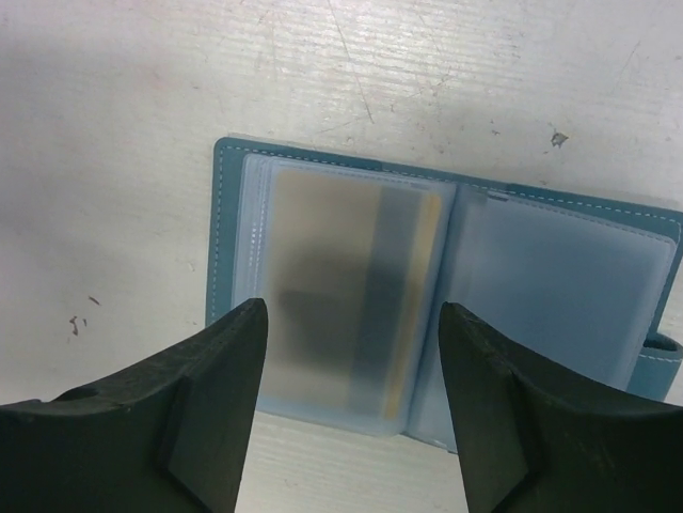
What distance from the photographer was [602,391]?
75 millimetres

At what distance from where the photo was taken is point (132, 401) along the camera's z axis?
7.0cm

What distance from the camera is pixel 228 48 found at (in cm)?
15.6

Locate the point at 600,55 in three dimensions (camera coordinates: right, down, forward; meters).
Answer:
(0.080, -0.062, 0.138)

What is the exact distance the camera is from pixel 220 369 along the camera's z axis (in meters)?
0.099

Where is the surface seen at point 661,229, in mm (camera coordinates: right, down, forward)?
(105, -9, 146)

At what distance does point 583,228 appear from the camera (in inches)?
5.19

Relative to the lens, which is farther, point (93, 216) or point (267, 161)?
point (93, 216)

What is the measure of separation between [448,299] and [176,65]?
12.3 centimetres

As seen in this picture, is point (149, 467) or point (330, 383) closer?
point (149, 467)

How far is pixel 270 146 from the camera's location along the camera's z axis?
0.532 ft

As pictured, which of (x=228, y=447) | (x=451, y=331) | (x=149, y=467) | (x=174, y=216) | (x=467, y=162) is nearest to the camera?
(x=149, y=467)

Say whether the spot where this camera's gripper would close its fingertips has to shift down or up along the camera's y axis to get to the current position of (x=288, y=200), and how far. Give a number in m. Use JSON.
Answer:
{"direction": "up", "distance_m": 0.037}

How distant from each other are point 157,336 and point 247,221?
0.225ft

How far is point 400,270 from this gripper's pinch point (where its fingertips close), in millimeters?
22

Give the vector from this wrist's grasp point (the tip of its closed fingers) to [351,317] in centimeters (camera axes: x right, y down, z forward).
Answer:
(0.1, 0.3, 1.3)

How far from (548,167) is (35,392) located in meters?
0.234

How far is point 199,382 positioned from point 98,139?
0.126 m

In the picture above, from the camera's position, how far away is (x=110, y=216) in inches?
7.14

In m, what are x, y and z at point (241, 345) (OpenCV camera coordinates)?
(-0.025, 0.022, 0.117)

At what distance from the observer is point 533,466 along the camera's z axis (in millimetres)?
70

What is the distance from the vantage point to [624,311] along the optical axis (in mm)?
129

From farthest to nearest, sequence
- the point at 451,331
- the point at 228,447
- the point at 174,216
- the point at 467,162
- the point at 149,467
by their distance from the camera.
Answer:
the point at 174,216
the point at 467,162
the point at 451,331
the point at 228,447
the point at 149,467

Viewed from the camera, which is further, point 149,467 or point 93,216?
point 93,216

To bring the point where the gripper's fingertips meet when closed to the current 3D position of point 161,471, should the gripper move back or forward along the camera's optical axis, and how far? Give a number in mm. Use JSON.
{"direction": "back", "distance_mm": 78}

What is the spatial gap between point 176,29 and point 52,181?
77mm

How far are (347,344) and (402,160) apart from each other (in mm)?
67
